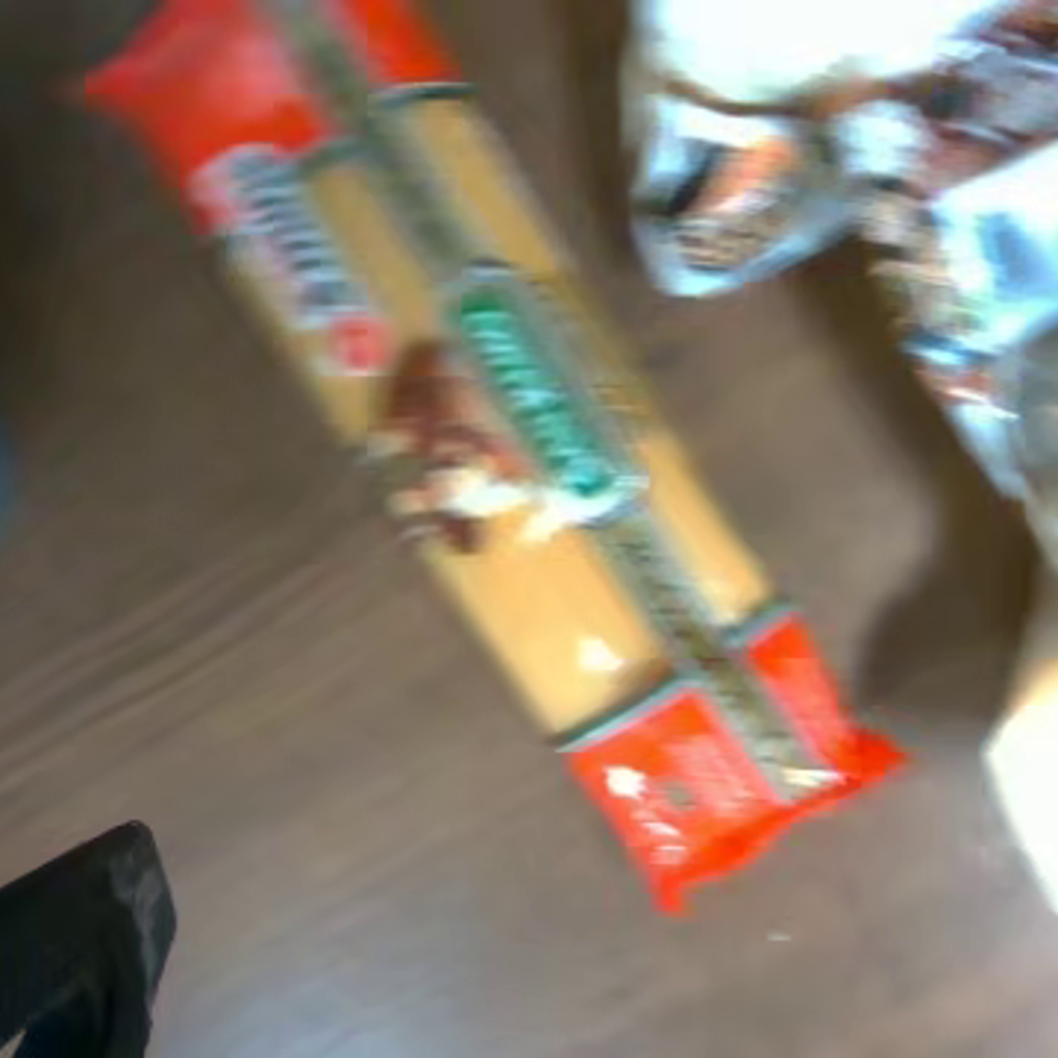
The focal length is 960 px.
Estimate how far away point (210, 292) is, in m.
0.315
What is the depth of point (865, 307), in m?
0.289
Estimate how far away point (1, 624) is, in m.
0.340
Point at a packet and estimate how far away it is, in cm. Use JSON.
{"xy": [292, 101], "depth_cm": 27.0}
